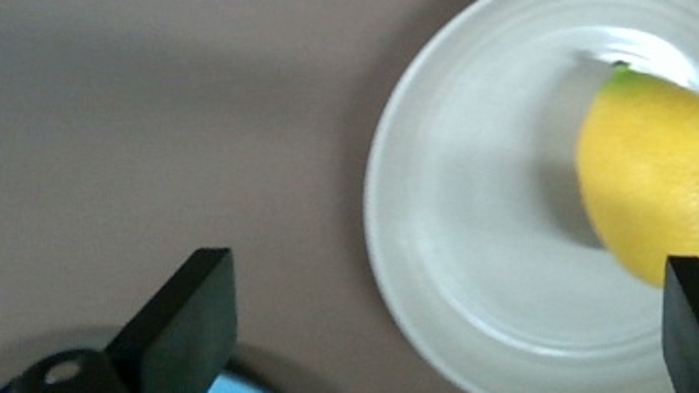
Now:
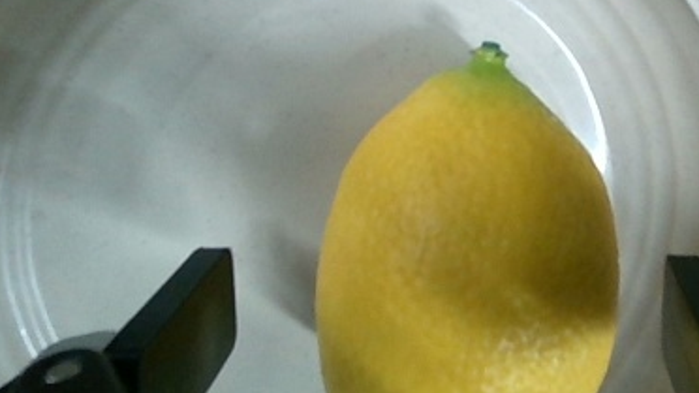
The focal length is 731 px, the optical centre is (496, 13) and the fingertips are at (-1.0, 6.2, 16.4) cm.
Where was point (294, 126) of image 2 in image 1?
[536, 148]
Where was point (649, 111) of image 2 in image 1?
out of view
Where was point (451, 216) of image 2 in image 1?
[640, 156]
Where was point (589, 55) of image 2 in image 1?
[674, 33]
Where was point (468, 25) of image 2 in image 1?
[601, 51]
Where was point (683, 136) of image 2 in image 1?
out of view
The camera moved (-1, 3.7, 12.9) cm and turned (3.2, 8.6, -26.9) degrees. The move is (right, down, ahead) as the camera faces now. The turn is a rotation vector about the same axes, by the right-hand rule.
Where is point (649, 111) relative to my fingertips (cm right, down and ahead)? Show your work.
Same point in image 1: out of view, so can't triangulate
Depth ≈ 19.0 cm
Right of the camera = (x − centre x) × depth / focal length = (649 − 496) × 19.0 / 731 = 4.0 cm
Down from the camera = (y − centre y) × depth / focal length = (111 − 13) × 19.0 / 731 = 2.5 cm
Offset = (right, down, depth) − fingertips = (4.0, 2.5, 19.0) − (-1.0, 6.2, 16.4) = (5.0, -3.7, 2.6) cm
Would closing now pinch that exact spot? no
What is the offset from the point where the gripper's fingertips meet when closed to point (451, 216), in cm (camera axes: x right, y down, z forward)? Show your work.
Same point in image 1: (640, 156)
Lens distortion: small
Corrected for the turn = (640, 156) rotated by (-3.2, -8.6, 26.9) degrees = (444, 221)
Shift in x = 444 − 451 = -7 px, too small to triangulate
Depth ≈ 13.3 cm
Right of the camera = (x − centre x) × depth / focal length = (451 − 496) × 13.3 / 731 = -0.8 cm
Down from the camera = (y − centre y) × depth / focal length = (216 − 13) × 13.3 / 731 = 3.7 cm
Offset = (right, down, depth) − fingertips = (-0.8, 3.7, 13.3) − (-1.0, 6.2, 16.4) = (0.2, -2.5, -3.1) cm
Would closing now pinch that exact spot? no
